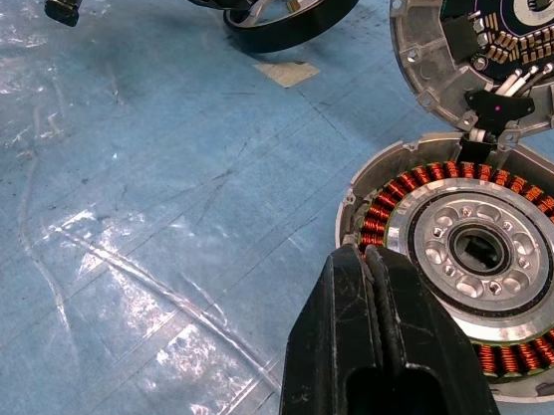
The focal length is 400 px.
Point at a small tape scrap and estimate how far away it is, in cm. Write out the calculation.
Location: (285, 73)
Edges: (265, 75), (316, 73)
Size in pixels = sqrt((316 - 265)^2 + (75 - 73)^2) = 51 px
Real size: about 2.9 cm
Depth = focal length * real size / size in pixels = 400 * 2.9 / 51 = 22.7 cm
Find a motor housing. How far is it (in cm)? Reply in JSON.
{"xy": [488, 257], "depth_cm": 13.4}
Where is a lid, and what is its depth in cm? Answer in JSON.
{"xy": [518, 37], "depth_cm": 13.3}
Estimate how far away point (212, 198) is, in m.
0.18
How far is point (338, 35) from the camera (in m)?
0.24
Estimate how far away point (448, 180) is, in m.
0.15
